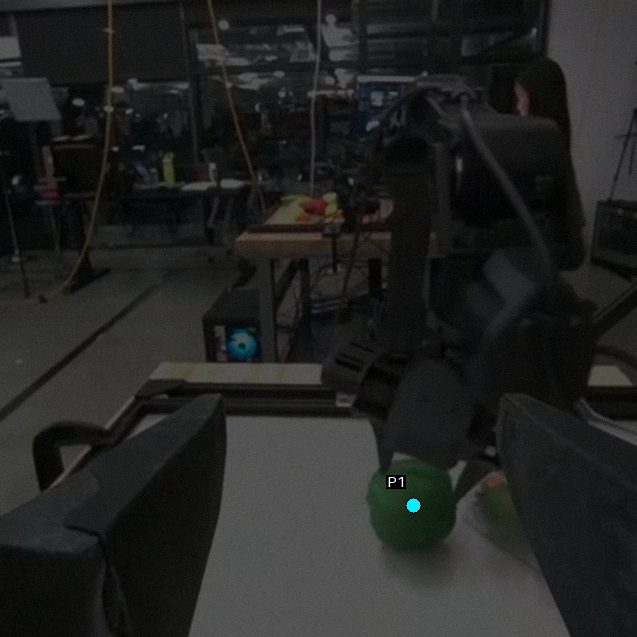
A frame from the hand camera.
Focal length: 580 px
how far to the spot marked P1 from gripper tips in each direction 8.1 cm to the right; 27.3 cm down; 33.2 cm forward
